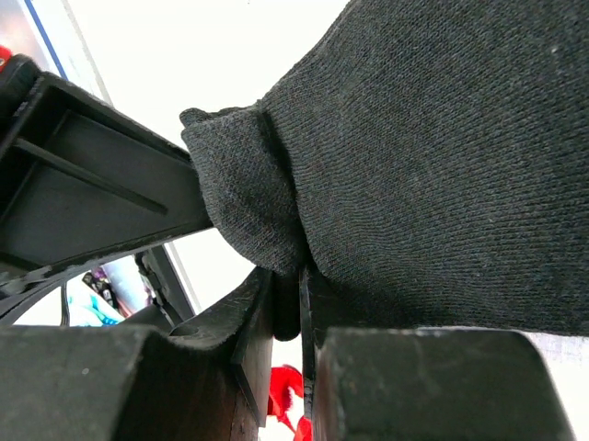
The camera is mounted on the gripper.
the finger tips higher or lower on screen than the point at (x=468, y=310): higher
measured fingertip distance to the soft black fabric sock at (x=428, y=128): 8.2 cm
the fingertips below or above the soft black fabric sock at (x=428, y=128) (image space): below
